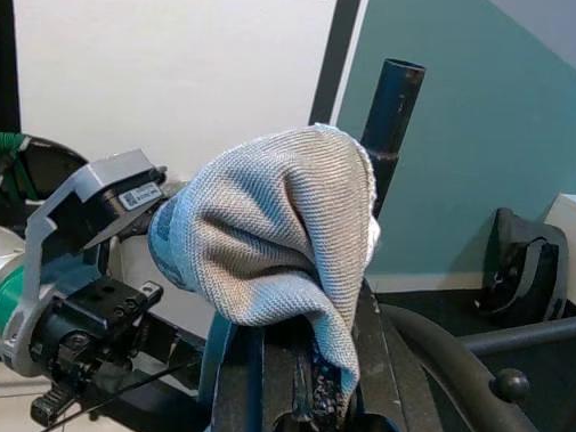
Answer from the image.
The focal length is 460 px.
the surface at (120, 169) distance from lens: 0.204 metres
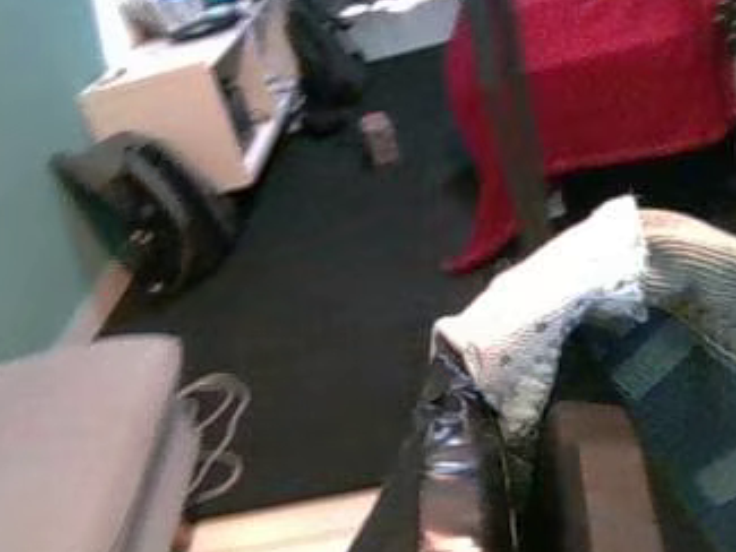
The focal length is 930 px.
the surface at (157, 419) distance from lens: 1.185 metres
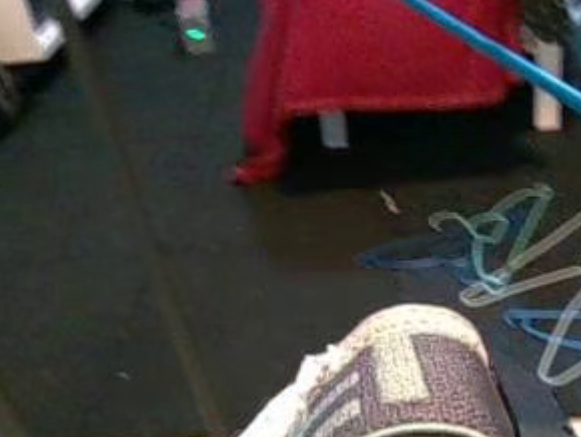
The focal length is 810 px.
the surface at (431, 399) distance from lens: 0.078 metres
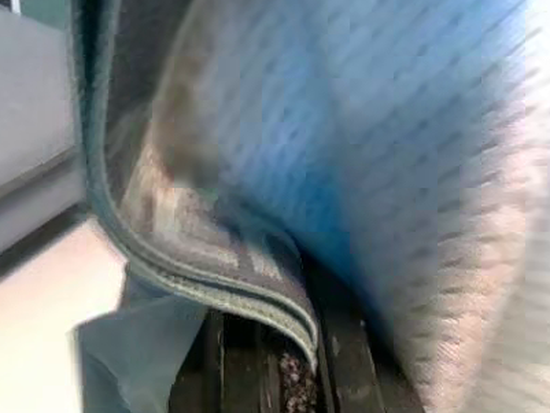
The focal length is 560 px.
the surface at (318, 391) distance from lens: 0.070 metres
